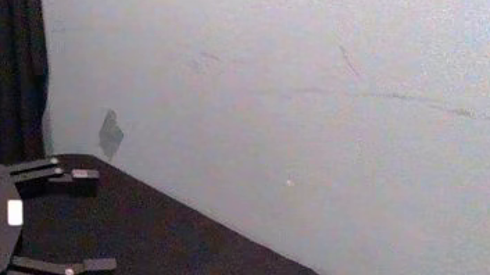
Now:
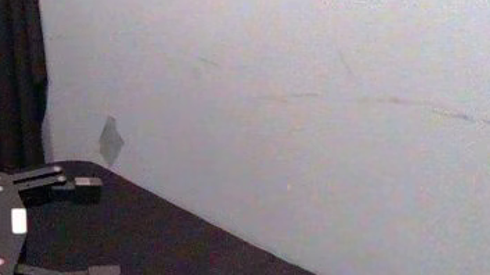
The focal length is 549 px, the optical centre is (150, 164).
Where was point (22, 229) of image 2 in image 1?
[18, 221]
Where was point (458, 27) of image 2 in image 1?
[461, 23]
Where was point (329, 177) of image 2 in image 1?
[329, 173]
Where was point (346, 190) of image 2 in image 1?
[345, 187]
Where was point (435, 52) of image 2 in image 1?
[437, 48]
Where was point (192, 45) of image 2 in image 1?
[193, 39]
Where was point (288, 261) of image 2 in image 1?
[286, 258]
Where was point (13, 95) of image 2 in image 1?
[13, 87]
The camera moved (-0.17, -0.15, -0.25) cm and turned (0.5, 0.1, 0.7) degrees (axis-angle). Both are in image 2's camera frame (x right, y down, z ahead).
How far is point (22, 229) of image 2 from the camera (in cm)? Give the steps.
Match in image 1: (18, 221)
Lens distortion: small
With the camera's turn undone = (18, 221) rotated by (-0.5, -0.1, -0.7) degrees = (18, 227)
Disparity in x = 18 - 22 = -4 px, too small to triangulate
Depth: about 31.3 cm
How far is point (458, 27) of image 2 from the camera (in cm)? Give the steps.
Match in image 1: (461, 23)
Lens distortion: small
With the camera's turn undone = (461, 23) rotated by (-0.5, -0.1, -0.7) degrees = (457, 24)
Disparity in y = 24 - 27 = -3 px, too small to triangulate
Depth: about 37.2 cm
